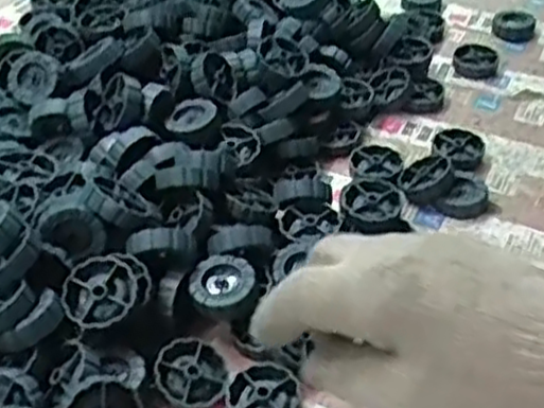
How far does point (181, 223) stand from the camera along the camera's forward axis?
490mm

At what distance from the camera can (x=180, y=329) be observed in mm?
456

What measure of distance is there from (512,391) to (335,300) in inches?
3.28

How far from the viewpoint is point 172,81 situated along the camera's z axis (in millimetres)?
580

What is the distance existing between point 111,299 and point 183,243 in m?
0.051

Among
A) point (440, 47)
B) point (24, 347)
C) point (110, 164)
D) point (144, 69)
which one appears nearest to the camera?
point (24, 347)

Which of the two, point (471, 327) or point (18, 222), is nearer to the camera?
point (471, 327)

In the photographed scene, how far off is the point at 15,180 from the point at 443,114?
320 millimetres

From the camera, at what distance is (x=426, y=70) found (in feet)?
2.124

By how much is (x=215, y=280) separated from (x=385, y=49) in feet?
0.932

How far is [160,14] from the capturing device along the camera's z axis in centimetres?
61.0

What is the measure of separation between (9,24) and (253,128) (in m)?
0.306

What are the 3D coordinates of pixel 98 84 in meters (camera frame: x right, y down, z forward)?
(-0.120, -0.083, 0.566)

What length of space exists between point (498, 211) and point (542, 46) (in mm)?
211

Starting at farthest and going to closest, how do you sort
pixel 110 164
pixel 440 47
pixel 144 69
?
pixel 440 47 → pixel 144 69 → pixel 110 164

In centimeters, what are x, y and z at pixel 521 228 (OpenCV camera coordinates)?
(16.7, 1.6, 52.5)

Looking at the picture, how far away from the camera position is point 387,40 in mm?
652

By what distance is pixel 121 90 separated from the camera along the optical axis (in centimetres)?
54.7

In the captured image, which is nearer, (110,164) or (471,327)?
(471,327)

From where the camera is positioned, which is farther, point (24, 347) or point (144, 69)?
point (144, 69)

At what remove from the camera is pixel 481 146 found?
583mm

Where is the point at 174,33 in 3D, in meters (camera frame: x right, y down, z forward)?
(-0.074, -0.131, 0.623)

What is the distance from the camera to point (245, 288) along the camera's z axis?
0.455 metres
